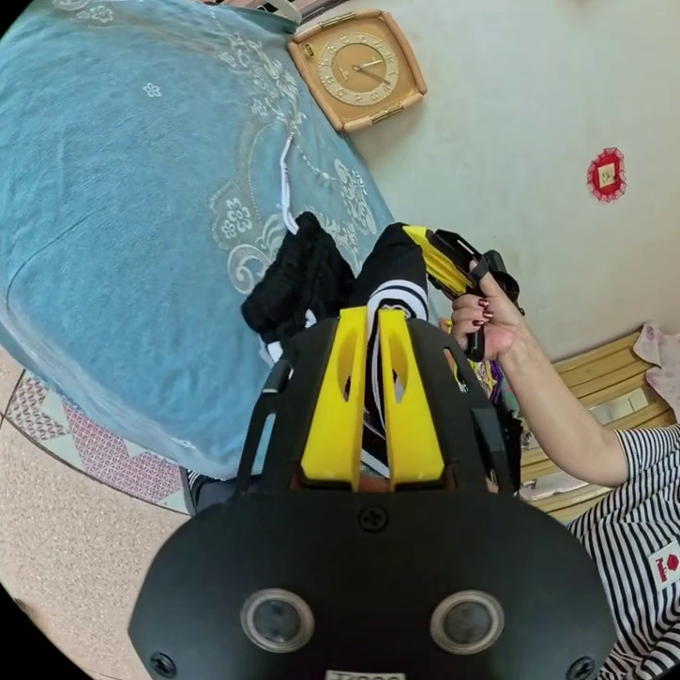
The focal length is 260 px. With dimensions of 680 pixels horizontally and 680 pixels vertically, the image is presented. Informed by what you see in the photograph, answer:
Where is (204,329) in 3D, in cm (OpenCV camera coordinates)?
(-13.1, -0.8, 23.8)

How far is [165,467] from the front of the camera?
697 millimetres

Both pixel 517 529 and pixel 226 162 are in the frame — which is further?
pixel 226 162

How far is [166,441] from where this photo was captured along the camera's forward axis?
24.7 centimetres

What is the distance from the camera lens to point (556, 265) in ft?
4.11

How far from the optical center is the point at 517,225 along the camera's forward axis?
113.7cm

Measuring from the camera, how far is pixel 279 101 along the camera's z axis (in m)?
0.47

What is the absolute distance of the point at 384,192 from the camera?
1147mm

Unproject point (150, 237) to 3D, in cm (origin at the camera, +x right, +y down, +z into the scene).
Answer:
(-17.6, -8.8, 19.7)

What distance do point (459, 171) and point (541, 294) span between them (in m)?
1.04

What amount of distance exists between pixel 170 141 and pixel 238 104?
0.744 ft

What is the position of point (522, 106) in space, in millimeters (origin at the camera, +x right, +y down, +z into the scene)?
(778, -1029, 686)

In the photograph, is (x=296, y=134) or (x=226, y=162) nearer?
(x=226, y=162)

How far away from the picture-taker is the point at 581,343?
1.72 metres

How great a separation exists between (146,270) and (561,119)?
1583 millimetres

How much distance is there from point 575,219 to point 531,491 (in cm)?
203.0

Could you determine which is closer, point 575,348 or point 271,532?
point 271,532

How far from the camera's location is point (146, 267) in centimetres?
19.2

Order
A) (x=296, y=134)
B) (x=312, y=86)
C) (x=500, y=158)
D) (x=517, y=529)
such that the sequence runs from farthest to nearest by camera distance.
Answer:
(x=500, y=158)
(x=312, y=86)
(x=296, y=134)
(x=517, y=529)

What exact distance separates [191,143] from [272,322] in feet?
0.84

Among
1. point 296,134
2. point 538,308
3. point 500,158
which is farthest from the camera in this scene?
point 538,308

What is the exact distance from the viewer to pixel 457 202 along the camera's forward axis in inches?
44.09

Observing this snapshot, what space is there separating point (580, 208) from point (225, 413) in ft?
5.82
